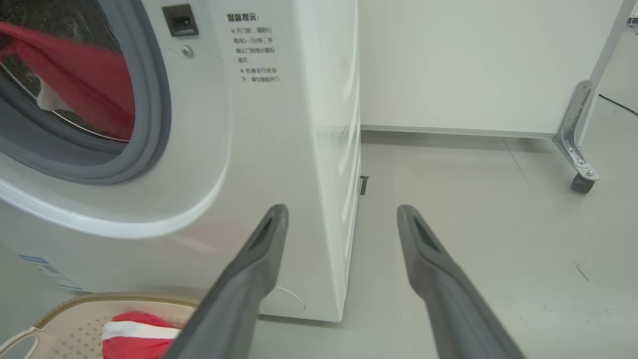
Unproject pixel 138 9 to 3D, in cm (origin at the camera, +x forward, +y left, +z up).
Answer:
(20.2, 12.9, 12.2)

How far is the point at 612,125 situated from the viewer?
0.869 metres

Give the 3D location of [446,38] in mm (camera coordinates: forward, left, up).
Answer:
(639, -296, 328)

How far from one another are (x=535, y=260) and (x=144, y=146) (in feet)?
2.191

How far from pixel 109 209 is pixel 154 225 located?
0.223 feet

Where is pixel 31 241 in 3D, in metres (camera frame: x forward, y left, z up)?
(0.429, 0.445, -0.096)

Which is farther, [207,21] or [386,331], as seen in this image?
[386,331]

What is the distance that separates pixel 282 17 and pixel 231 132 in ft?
0.322

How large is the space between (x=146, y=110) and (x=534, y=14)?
750mm

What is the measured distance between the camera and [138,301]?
384mm

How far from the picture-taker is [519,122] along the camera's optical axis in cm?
73.2

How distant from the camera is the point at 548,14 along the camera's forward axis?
1.849 feet

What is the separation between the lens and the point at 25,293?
0.575m

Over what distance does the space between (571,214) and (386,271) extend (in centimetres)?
45.9

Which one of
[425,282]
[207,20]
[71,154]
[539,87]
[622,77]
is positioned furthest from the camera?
[622,77]

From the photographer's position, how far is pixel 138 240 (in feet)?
1.201

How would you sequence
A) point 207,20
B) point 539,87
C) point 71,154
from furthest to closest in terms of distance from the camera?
point 539,87 > point 71,154 > point 207,20

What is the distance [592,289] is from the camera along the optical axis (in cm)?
46.0

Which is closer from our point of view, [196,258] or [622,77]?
[196,258]

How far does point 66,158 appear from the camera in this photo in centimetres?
34.3

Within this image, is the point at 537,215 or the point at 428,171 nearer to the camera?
the point at 537,215

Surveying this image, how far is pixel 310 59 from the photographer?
0.196m

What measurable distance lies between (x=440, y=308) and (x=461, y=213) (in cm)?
63.8
